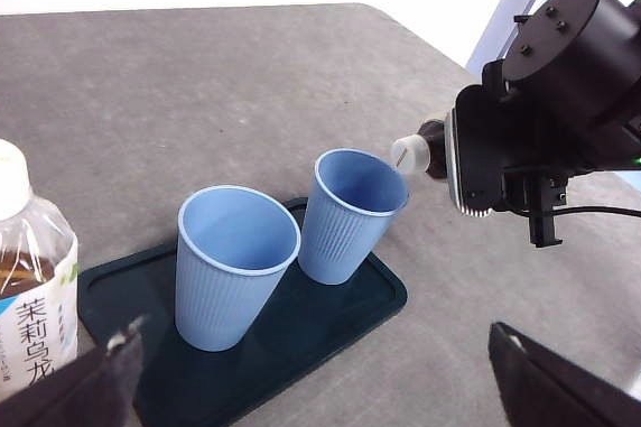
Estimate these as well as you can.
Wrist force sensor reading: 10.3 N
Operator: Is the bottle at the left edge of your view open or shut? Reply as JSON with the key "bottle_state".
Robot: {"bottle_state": "shut"}
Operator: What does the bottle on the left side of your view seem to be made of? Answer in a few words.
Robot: Clear plastic
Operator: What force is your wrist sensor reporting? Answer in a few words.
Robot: 10.3 N
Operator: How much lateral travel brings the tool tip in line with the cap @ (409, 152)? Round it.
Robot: 7 centimeters right
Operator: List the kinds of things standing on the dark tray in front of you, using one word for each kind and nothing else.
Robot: Cups
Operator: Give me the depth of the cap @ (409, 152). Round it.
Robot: 42 centimeters
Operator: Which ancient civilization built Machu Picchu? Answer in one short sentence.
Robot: Machu Picchu was built by the Inca.
